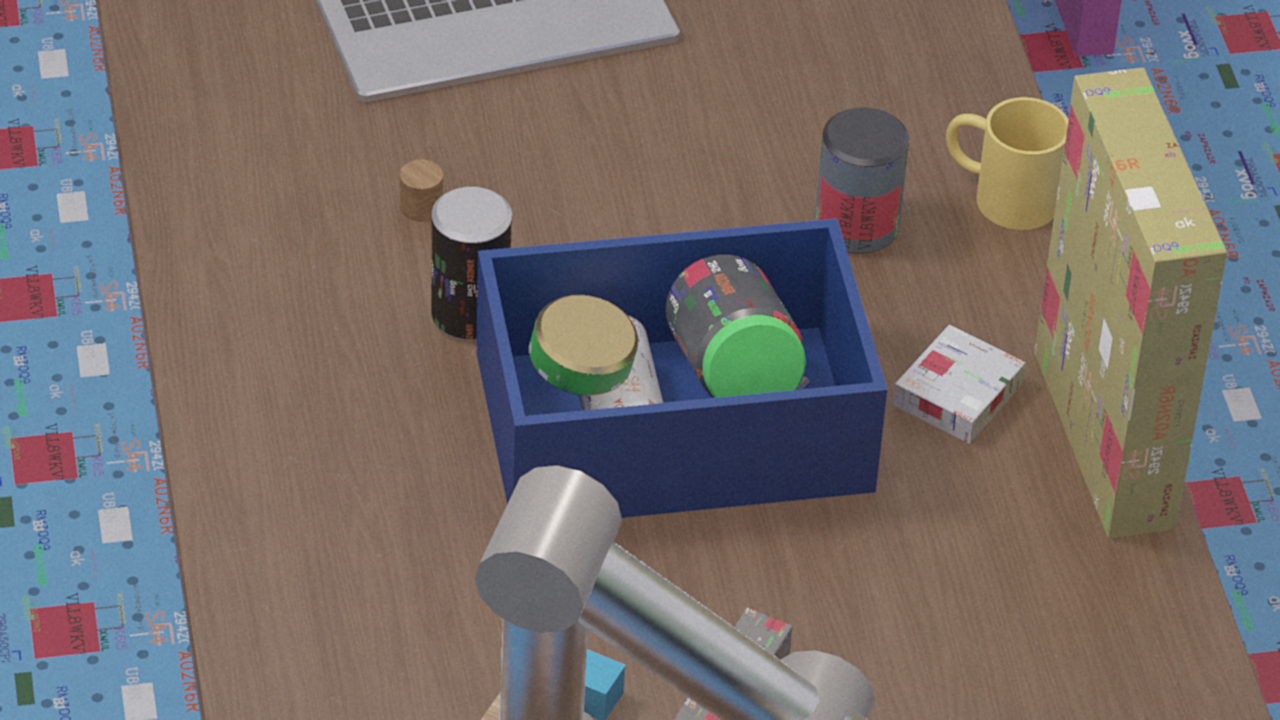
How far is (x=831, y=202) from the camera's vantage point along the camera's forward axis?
3.733 meters

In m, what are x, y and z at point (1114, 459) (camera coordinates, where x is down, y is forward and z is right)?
(0.079, 3.495, 0.379)

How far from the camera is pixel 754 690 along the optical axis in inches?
121.93

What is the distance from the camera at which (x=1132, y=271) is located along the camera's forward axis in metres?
3.382

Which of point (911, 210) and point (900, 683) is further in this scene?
point (911, 210)

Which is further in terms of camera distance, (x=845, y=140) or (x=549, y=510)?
(x=845, y=140)

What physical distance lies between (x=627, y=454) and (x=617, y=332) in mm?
111

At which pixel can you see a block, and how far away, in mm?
(602, 685), 3367 mm

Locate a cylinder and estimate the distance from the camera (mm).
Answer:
(420,189), 3746 mm

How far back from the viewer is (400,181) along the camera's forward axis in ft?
12.329

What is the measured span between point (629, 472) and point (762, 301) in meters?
0.175

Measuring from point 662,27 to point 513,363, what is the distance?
564 mm

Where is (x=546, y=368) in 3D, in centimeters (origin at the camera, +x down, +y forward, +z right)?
(0.7, 352.0, -7.5)

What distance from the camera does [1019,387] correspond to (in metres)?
3.658

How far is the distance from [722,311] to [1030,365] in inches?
12.38

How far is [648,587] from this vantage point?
3026mm

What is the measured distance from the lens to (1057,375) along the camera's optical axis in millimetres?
3627

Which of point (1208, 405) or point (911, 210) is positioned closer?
point (911, 210)

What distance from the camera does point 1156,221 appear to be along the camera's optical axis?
335.2cm
